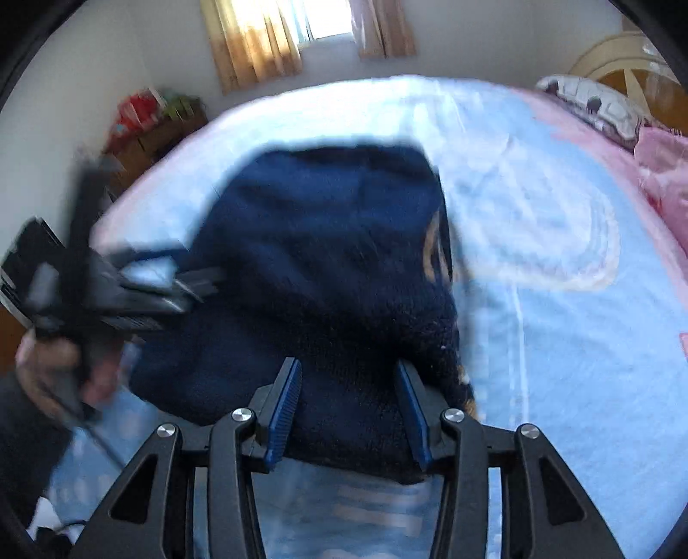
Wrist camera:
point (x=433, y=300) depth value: 124 millimetres.
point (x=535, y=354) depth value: 133 millimetres.
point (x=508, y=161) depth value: 278 millimetres.
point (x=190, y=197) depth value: 397 millimetres.
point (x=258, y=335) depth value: 145 millimetres.
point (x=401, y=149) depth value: 208 millimetres.
